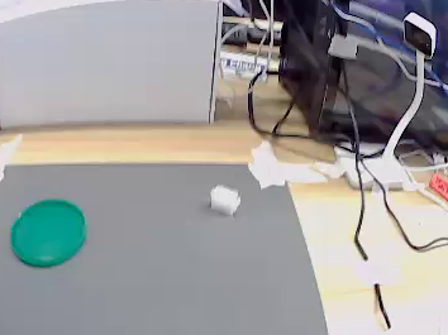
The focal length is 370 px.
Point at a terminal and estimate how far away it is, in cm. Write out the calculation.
Position in the image: (225, 200)
Edges: (210, 195), (240, 205)
Span in the image = √((240 - 210)² + (205 - 195)²) = 32 px
Real span ≈ 3.2 cm
Depth = focal length × real span / span in the image = 370 × 3.2 / 32 = 37.0 cm
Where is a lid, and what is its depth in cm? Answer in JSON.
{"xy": [47, 231], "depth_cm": 33.5}
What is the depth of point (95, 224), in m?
0.351
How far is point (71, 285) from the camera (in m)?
0.293
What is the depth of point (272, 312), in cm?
28.0
